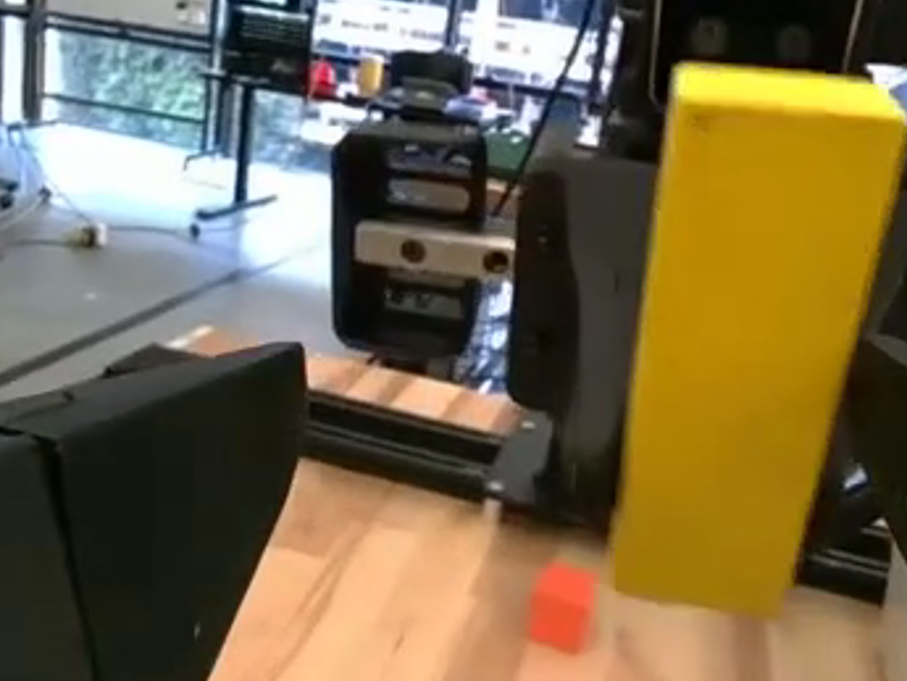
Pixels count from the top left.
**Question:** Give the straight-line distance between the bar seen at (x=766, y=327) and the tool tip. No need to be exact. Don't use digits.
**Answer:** one inch

